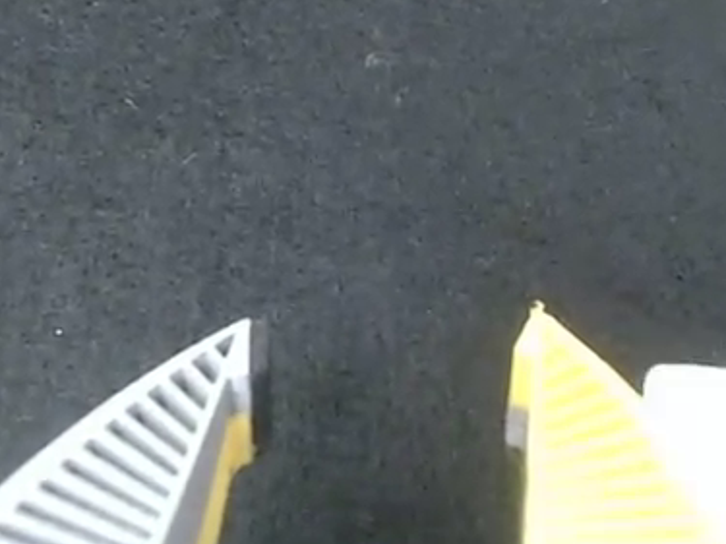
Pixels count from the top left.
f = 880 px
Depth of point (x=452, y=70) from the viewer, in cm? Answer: 22.0
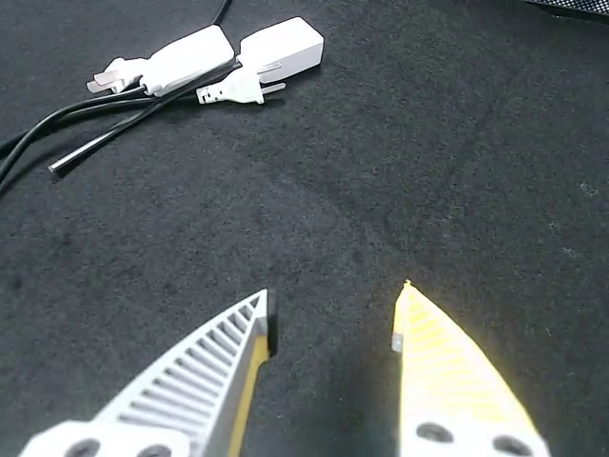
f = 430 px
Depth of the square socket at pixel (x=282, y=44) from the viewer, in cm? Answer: 25.1
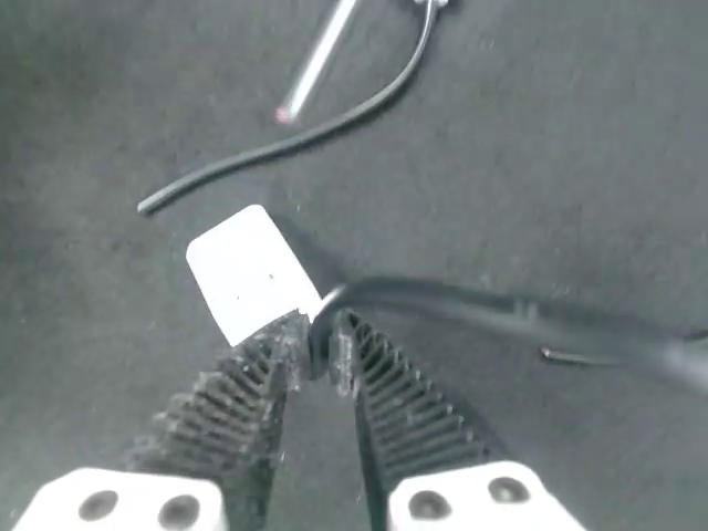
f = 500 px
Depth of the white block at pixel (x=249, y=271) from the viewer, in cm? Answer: 16.5
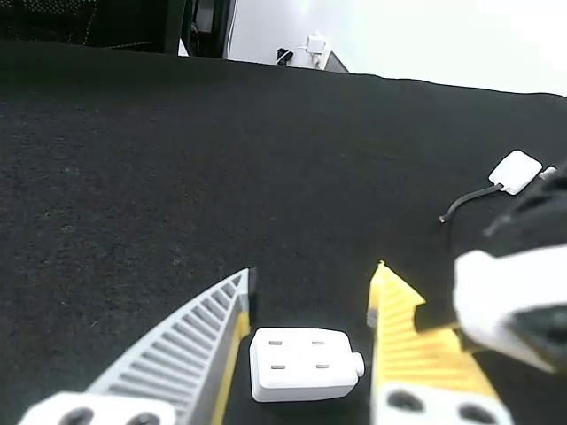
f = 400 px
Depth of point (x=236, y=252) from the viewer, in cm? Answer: 25.0
